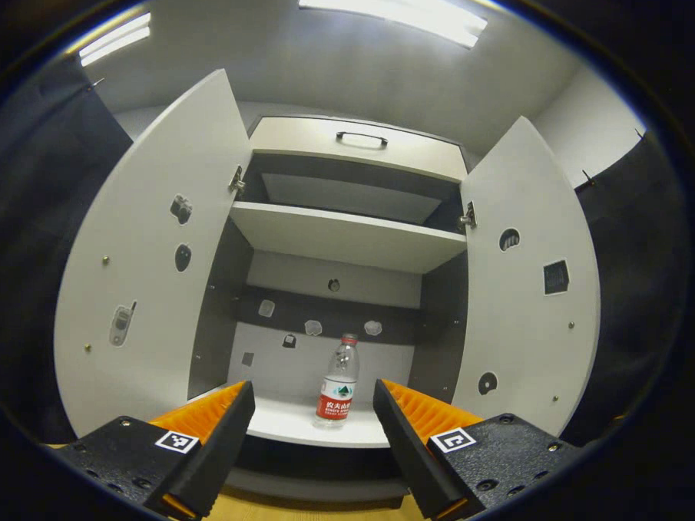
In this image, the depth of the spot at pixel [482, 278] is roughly 386 mm.
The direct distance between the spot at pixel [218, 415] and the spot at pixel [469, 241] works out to 490 mm.
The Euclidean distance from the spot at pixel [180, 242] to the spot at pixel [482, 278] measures 478 mm.
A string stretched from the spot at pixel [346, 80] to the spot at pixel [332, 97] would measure 237 mm.
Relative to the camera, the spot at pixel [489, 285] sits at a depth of 362 mm.
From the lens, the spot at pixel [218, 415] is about 89 mm away.
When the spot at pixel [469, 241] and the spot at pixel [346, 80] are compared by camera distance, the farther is the spot at pixel [346, 80].
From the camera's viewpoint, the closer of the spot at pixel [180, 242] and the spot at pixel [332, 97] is the spot at pixel [180, 242].
